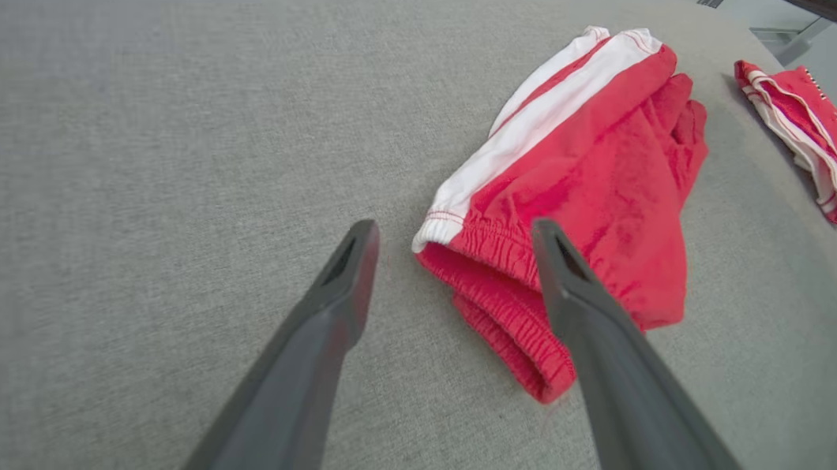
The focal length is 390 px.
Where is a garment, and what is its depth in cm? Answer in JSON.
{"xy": [591, 171], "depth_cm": 24.0}
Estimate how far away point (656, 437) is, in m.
0.053
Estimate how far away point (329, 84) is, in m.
0.242
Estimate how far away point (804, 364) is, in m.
0.294
